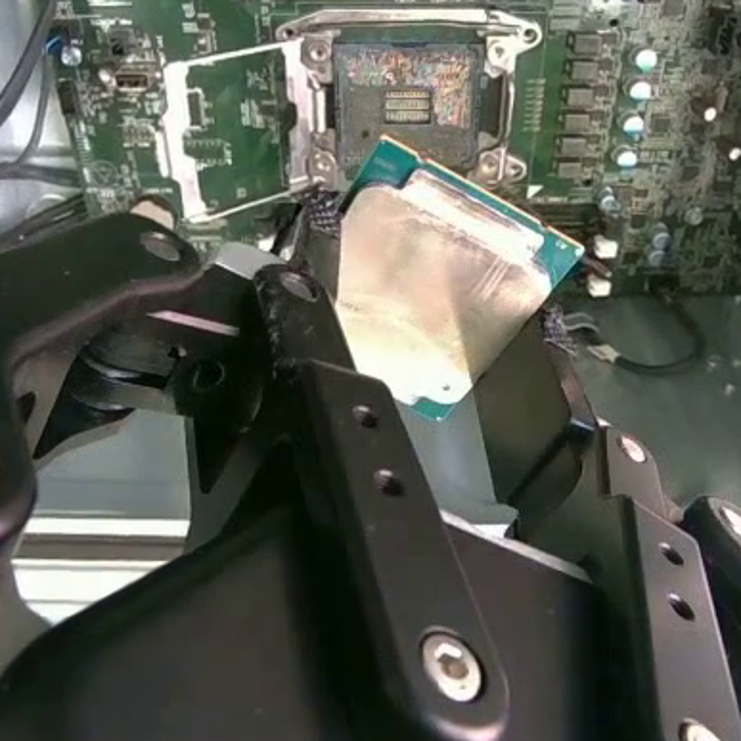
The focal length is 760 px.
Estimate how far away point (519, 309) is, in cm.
14.8
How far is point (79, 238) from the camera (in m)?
0.10
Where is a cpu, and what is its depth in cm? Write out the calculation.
Position in the image: (447, 293)
Edges: (340, 235), (512, 335)
Apparent size = sqrt((512 - 340)^2 + (335 - 235)^2) = 199 px
Physical size ≈ 4.0 cm
Distance = focal length * physical size / apparent size = 760 * 4.0 / 199 = 15.3 cm
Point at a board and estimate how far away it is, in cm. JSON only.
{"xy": [665, 167], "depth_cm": 32.3}
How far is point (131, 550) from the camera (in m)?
0.25
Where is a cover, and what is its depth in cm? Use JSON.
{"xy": [234, 121], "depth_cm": 31.6}
